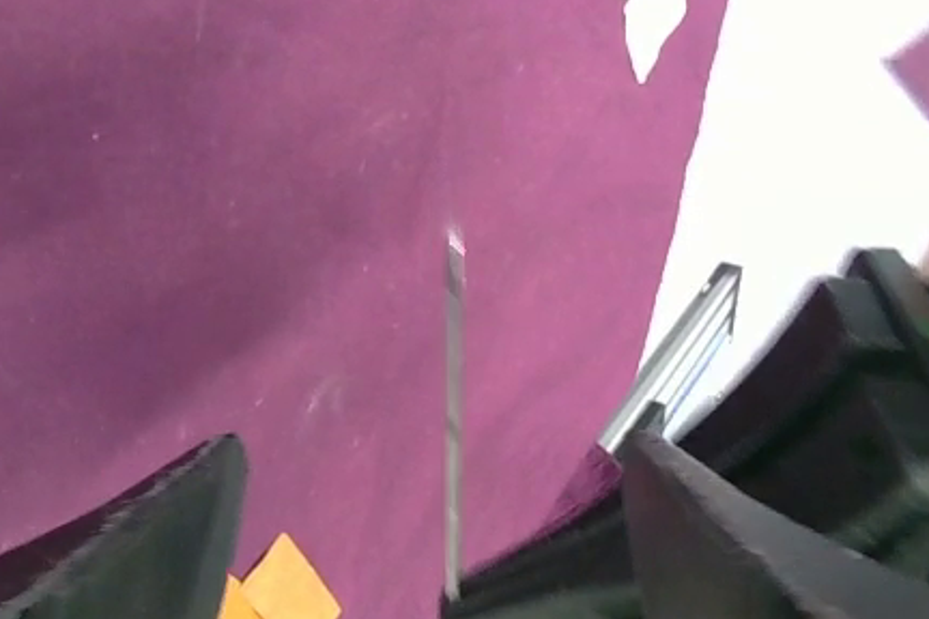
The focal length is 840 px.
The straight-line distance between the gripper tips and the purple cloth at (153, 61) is one hundred twenty millimetres.
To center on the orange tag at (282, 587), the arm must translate left.
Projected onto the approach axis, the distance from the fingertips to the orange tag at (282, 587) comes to forty-two millimetres.
